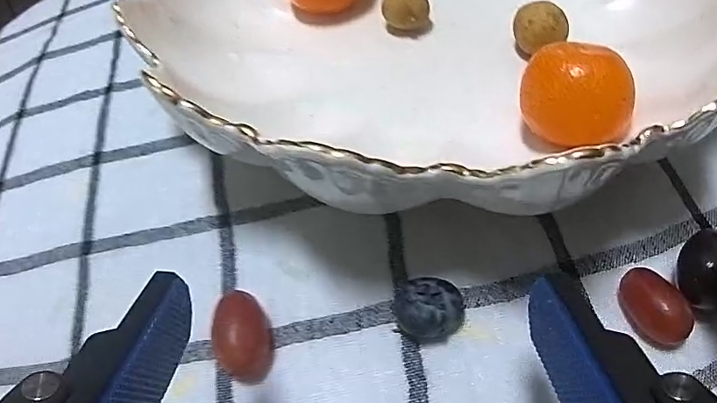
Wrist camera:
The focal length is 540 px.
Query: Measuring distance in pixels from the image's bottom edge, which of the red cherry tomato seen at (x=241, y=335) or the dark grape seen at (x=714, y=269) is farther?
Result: the dark grape
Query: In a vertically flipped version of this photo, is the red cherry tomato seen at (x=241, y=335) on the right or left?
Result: left
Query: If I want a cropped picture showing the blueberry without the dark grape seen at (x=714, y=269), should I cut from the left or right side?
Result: right
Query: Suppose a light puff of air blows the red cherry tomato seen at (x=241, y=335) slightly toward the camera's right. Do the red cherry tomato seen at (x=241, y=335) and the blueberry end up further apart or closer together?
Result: closer together
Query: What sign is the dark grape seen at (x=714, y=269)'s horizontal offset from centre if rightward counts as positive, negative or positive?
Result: positive
